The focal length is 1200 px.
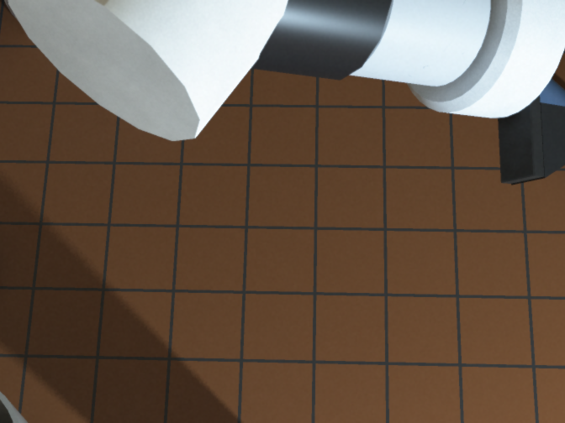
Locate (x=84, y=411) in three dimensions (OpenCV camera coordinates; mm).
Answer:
(-120, 122, 727)

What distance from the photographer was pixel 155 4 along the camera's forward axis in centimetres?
37.5

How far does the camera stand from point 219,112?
0.809 metres

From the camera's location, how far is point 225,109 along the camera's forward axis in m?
0.809

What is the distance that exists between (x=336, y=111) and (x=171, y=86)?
42.6 centimetres

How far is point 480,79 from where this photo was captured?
0.468 meters

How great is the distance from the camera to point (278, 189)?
0.785m

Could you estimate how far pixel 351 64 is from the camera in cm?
44.3

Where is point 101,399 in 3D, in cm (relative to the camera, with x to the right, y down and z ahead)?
(-11.0, 11.4, 73.0)

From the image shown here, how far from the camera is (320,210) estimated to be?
0.779m

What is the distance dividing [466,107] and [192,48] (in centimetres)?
14.1

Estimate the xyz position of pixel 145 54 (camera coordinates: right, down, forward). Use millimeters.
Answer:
(-44, -50, 381)

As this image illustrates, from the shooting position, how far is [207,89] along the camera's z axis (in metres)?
0.394

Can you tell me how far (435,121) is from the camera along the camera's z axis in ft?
2.637

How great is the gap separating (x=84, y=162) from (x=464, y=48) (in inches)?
15.37
